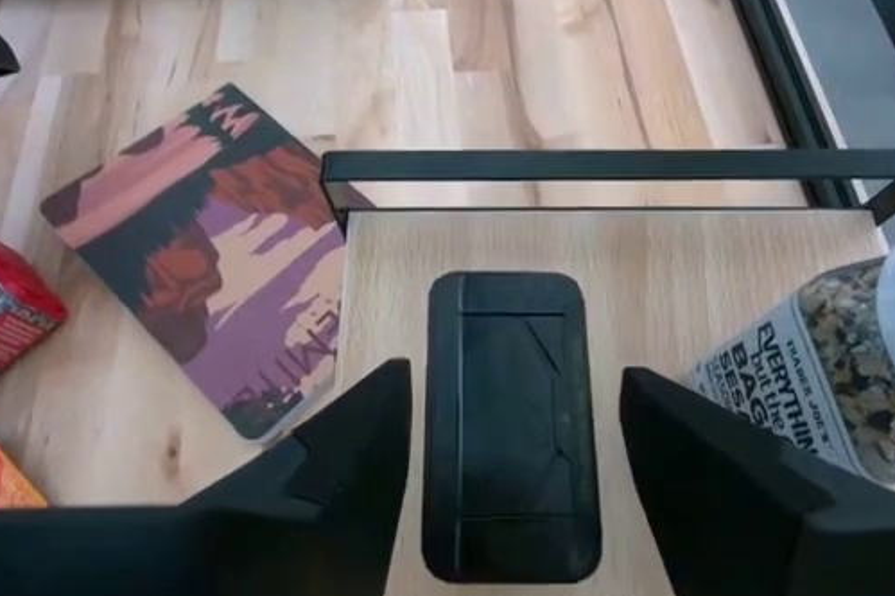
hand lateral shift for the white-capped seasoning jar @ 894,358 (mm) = right: 60
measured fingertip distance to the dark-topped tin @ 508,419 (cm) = 0.7
